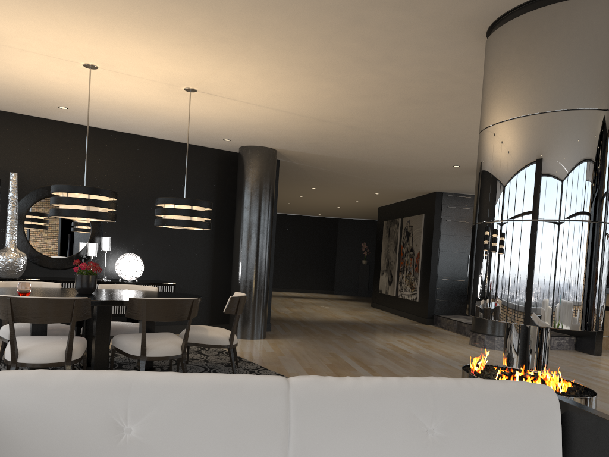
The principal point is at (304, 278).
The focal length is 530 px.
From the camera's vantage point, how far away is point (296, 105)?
210 inches

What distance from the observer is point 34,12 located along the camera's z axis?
3550mm

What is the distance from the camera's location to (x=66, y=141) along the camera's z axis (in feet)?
21.8

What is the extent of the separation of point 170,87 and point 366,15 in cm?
236

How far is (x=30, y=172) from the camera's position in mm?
6457

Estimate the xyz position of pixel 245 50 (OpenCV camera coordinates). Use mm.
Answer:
(-443, -1727, 3970)

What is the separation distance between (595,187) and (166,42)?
3.09m

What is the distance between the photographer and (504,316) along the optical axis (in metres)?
3.06

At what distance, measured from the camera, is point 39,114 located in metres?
6.35

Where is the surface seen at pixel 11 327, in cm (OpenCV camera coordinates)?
(-208, 35, 373)

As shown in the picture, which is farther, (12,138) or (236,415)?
(12,138)

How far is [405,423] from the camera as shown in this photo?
1.71 meters

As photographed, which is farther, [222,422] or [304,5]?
[304,5]

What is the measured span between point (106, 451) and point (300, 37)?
312 centimetres

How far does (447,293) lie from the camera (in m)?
10.8

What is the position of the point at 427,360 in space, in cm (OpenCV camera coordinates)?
(157, 104, 666)

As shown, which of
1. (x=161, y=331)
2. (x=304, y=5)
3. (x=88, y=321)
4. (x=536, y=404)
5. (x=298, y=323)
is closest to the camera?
(x=536, y=404)

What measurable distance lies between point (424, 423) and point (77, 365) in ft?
14.1

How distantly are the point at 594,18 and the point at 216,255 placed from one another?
19.3ft

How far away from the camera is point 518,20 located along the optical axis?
3044 millimetres

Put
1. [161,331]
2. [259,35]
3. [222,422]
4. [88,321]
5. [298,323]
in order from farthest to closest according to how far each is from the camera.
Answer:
[298,323] → [161,331] → [88,321] → [259,35] → [222,422]

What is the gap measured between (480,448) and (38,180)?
21.0 feet

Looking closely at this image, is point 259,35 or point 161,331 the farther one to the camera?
point 161,331
